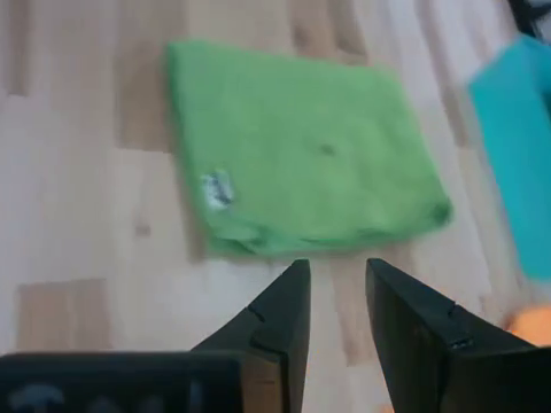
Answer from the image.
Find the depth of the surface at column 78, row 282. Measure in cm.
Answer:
19.0 centimeters
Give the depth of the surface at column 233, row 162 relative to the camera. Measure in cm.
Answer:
24.6 centimeters
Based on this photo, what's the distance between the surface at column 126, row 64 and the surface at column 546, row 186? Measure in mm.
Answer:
373 millimeters
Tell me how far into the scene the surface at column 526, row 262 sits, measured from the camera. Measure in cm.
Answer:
35.3 centimeters
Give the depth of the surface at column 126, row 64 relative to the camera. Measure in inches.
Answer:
9.4 inches
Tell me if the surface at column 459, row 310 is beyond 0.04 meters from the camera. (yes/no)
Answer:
Yes
